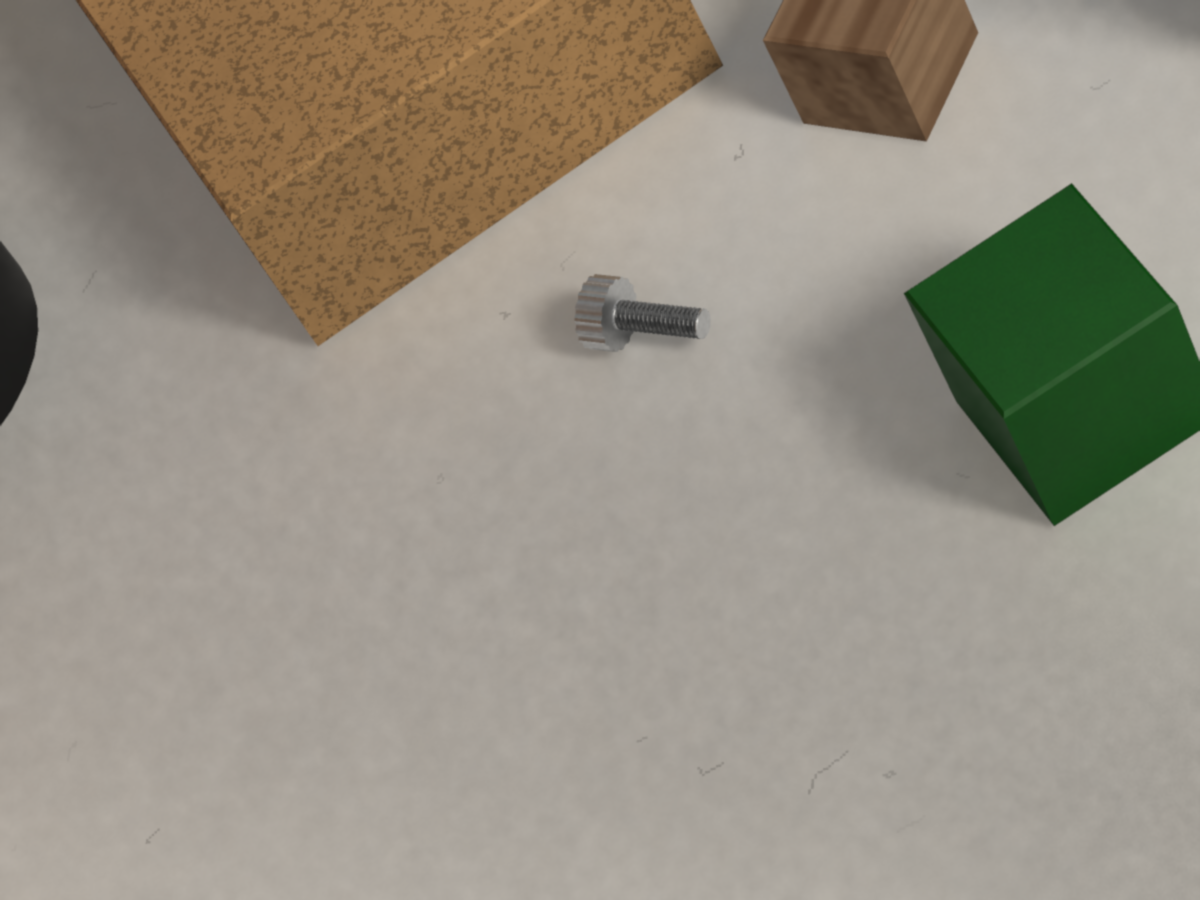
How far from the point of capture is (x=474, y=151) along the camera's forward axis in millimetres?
756

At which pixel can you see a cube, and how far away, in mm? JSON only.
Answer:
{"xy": [871, 61], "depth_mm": 728}

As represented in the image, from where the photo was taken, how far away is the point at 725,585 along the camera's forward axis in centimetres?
70.3

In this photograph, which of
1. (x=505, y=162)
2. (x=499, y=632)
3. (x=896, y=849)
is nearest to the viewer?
(x=896, y=849)

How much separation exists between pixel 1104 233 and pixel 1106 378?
1.05 inches

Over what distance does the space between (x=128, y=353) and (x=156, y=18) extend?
6.8 centimetres

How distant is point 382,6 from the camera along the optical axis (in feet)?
2.477

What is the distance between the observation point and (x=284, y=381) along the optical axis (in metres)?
0.768

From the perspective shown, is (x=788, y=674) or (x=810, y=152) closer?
(x=788, y=674)

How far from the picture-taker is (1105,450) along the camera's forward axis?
67.6 cm

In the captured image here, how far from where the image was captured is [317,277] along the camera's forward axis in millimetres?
757

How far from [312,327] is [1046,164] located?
0.485 feet

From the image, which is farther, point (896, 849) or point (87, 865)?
point (87, 865)

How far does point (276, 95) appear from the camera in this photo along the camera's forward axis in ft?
2.465

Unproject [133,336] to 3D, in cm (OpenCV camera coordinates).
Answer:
(-9.5, -2.3, 79.0)

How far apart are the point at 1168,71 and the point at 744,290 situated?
0.090m

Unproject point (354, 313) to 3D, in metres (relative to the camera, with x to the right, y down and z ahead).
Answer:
(-0.049, -0.027, 0.768)

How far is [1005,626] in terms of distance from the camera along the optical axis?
26.64 inches
